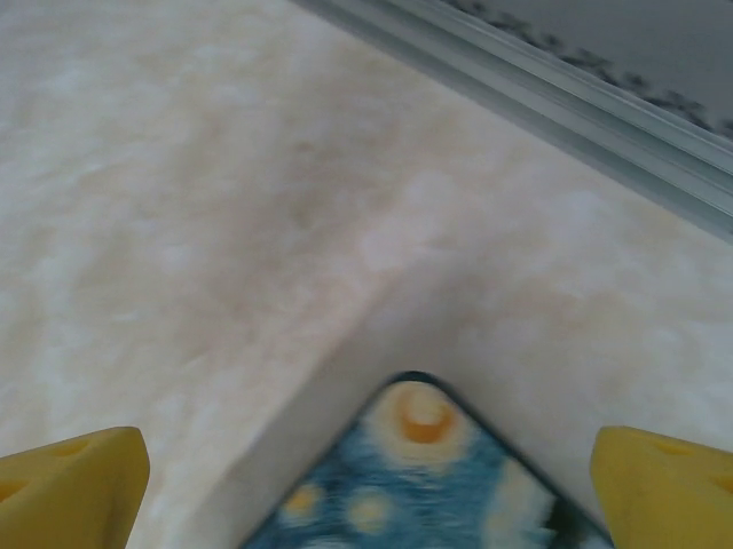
Looking through the camera, point (x=504, y=329) is about 22.9 centimeters away.
Comparing point (x=657, y=476) with point (x=590, y=76), the nearer to the camera is point (x=657, y=476).
The distance separating point (x=422, y=17) and point (x=501, y=477) is roughly 27.3 centimeters.
